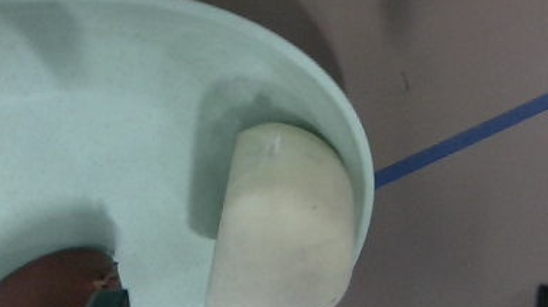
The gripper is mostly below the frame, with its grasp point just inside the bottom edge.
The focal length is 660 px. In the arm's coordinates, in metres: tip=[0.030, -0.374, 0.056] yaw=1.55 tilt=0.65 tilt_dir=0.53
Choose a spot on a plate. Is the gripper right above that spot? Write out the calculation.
Plate: at (13, 122)
Spot straight below the gripper: (289, 228)
Gap right in the picture ~ -0.063 m
Gap up in the picture ~ 0.029 m
Picture right, in the arm's axes = (cos(yaw), sin(yaw)) = (cos(1.55), sin(1.55)) = (0.021, 1.000)
Picture up, in the arm's axes = (-sin(yaw), cos(yaw)) = (-1.000, 0.021)
Move = gap right * picture right + gap up * picture up = -0.063 * (0.021, 1.000) + 0.029 * (-1.000, 0.021) = (-0.030, -0.062) m
Goal = tip + move = (0.030, -0.374) + (-0.030, -0.062) = (0.000, -0.436) m
Distance to move = sqrt((-0.030)**2 + (-0.062)**2) = 0.069 m
Lined up (within 0.02 m)? 0.069 >= 0.02, so no
